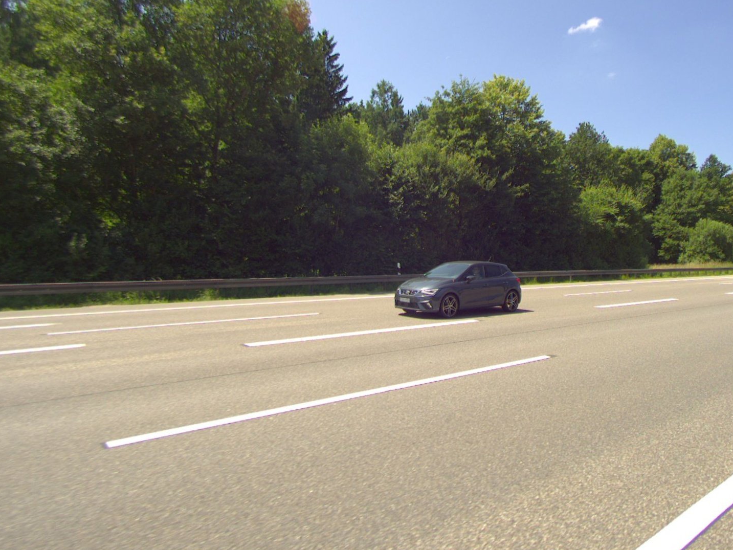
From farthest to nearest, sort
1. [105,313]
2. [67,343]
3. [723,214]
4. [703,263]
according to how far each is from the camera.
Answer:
[723,214] → [703,263] → [105,313] → [67,343]

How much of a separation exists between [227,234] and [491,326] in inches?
695

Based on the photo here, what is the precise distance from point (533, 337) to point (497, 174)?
82.8 feet

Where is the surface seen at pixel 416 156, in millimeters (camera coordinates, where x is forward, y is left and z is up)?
(31613, -3142, 7182)

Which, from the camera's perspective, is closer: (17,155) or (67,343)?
(67,343)

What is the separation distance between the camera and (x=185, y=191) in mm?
25107

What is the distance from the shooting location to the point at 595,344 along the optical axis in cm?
877

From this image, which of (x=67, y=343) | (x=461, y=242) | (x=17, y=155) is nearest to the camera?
(x=67, y=343)

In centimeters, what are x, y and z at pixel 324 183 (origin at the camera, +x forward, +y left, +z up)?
(2838, 233, 491)

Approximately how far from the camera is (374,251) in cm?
2924

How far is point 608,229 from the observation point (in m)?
43.1

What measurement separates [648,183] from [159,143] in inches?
2466

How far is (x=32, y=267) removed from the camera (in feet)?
66.8

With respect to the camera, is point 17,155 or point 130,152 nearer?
point 17,155

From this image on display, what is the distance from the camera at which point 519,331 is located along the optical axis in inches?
410

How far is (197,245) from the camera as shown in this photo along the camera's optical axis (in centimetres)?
2440

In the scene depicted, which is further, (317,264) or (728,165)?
(728,165)

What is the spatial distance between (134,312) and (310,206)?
480 inches

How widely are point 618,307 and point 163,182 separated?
68.2 ft

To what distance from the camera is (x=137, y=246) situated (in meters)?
23.6

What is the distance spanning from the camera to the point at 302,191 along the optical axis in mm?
27055

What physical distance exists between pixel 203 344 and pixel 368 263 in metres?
19.7

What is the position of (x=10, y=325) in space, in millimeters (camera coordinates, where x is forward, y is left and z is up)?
(12038, 7866, -1058)
